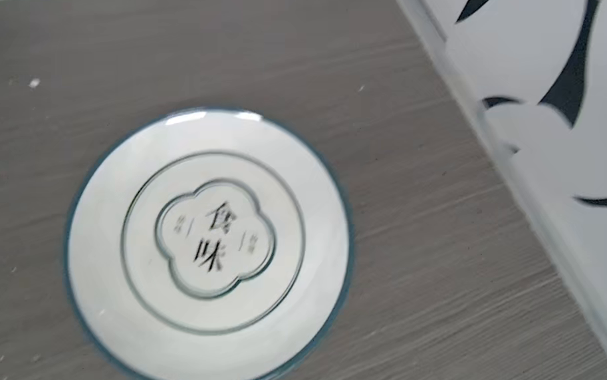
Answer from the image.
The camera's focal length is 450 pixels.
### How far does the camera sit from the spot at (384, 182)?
16.1 inches

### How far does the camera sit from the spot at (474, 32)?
19.7 inches

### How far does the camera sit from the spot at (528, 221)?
16.4 inches

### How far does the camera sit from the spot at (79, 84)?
16.0 inches

